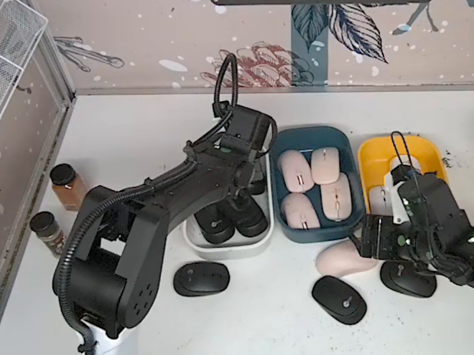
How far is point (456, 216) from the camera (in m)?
0.688
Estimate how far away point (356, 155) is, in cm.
103.3
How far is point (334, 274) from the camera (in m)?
0.927
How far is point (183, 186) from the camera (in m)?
0.619
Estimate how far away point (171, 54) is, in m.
1.200
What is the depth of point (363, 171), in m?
1.004
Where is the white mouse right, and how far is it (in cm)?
(379, 196), 101.4 cm
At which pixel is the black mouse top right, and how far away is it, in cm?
(401, 274), 90.4 cm
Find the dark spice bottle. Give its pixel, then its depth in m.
(41, 223), 0.893 m
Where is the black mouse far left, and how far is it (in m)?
(191, 278), 0.904 m
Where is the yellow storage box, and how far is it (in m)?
(427, 155), 1.042 m
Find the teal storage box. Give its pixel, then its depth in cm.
(317, 175), 104.2 cm
